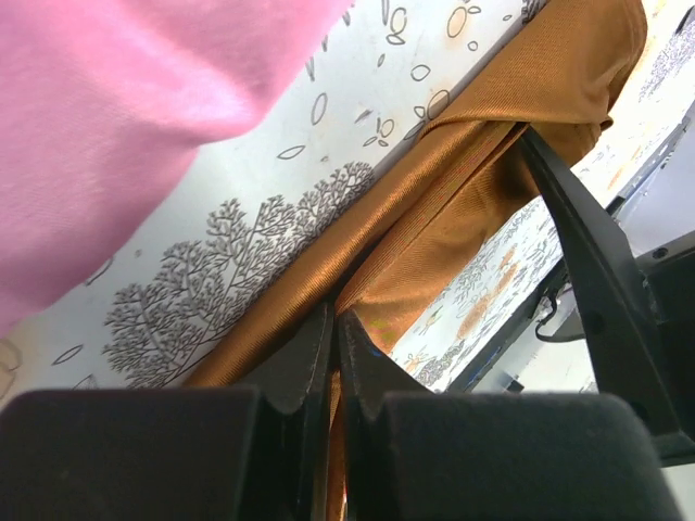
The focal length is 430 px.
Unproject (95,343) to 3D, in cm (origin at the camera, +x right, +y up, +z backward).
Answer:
(-5.4, -1.7, -9.3)

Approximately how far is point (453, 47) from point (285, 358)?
102 millimetres

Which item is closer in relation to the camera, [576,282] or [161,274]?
[161,274]

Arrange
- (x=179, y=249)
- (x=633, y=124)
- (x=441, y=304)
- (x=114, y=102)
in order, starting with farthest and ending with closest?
(x=633, y=124), (x=441, y=304), (x=179, y=249), (x=114, y=102)

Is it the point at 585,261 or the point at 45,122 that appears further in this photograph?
the point at 585,261

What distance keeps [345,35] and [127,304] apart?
77mm

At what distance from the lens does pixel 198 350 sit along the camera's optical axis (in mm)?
118

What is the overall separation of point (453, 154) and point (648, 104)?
1.133 feet

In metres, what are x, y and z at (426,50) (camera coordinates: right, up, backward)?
(0.024, 0.060, -0.118)

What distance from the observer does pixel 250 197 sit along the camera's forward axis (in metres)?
0.102

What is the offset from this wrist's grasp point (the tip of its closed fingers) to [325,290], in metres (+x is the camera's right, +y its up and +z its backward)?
(-0.003, 0.010, 0.017)

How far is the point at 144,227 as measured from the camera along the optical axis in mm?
86

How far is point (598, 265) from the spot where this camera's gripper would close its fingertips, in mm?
96

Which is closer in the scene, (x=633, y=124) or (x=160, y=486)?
(x=160, y=486)

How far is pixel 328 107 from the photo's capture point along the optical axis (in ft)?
0.341

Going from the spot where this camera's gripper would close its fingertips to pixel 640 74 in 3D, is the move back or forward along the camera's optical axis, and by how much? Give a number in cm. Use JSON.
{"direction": "forward", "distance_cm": 14.4}

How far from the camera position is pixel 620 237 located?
0.565ft

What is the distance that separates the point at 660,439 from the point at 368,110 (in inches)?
5.25

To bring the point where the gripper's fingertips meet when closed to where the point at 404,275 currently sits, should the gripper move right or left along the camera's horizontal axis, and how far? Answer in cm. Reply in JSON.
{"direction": "right", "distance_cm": 2.6}

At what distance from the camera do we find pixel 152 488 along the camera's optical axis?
1.14 inches

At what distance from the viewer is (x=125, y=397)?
0.033m

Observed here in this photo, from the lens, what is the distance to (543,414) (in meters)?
0.032

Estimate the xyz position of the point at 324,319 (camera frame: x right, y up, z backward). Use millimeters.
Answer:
(-4, -16, -125)

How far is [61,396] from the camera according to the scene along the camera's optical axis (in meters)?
0.033

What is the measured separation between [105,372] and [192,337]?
22mm

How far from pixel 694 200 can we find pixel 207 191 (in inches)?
33.03

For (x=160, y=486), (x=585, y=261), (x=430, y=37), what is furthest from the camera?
(x=585, y=261)
